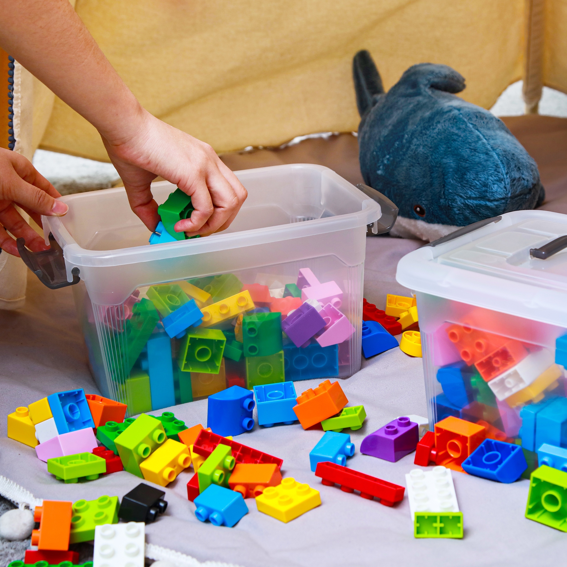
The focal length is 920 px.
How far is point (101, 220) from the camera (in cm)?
83.4
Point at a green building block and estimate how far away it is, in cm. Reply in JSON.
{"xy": [139, 442], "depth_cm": 62.9}
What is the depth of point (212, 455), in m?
0.62
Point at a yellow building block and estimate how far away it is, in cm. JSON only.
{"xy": [288, 500], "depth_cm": 58.9}
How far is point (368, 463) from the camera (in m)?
0.64
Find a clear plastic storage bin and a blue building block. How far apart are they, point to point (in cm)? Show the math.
Clear plastic storage bin: pixel (223, 280), depth ~ 71.8 cm
Blue building block: pixel (159, 368), depth ~ 71.2 cm
Offset across the image ~ 8.4 cm
Depth offset = 71.8 - 71.2 = 0.6 cm
Total distance = sqrt(offset across the image**2 + depth offset**2) = sqrt(8.4**2 + 0.6**2) = 8.4 cm
